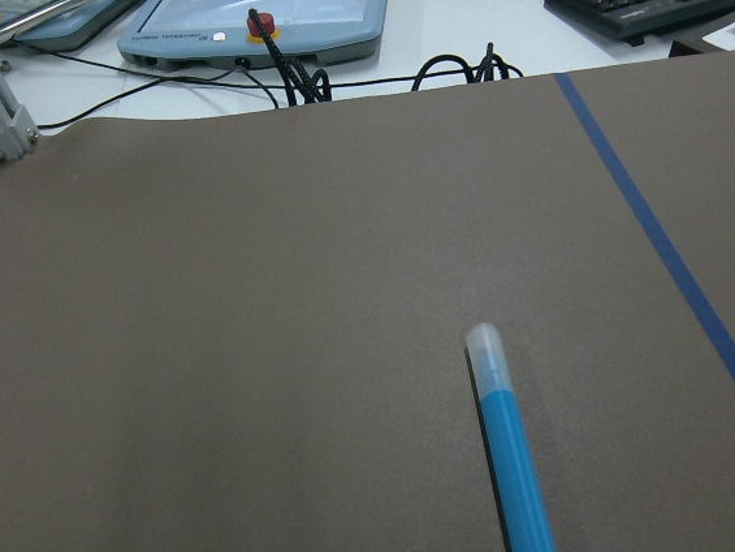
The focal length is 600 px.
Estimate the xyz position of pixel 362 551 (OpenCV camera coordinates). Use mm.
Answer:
(-2, 104, 226)

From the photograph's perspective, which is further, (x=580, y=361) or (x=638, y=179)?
(x=638, y=179)

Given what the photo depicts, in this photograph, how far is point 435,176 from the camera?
14.45 inches

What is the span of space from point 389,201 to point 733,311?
18.8 centimetres

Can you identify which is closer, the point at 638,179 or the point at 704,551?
the point at 704,551

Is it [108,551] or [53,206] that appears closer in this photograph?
[108,551]

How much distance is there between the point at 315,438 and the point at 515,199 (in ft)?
0.594

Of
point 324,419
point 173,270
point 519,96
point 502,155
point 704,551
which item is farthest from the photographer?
point 519,96

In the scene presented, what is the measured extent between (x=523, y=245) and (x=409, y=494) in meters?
0.150

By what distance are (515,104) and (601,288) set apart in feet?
0.553

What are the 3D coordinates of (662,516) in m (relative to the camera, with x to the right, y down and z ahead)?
(0.112, 0.091, 0.224)

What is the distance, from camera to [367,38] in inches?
25.27

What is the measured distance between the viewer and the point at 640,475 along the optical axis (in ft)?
0.770

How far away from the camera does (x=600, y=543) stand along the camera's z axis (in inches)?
8.66

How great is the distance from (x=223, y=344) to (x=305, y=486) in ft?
0.282

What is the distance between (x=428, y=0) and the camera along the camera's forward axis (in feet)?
2.487

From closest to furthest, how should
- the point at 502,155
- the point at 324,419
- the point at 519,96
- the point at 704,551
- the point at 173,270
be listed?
the point at 704,551, the point at 324,419, the point at 173,270, the point at 502,155, the point at 519,96

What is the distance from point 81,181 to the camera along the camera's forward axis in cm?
39.1

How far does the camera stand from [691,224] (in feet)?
1.059

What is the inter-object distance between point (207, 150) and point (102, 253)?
0.102 meters

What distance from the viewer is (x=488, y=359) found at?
0.263 m

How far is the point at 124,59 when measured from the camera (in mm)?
696

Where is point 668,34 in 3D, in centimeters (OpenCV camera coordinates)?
(33.2, -26.7, 65.6)
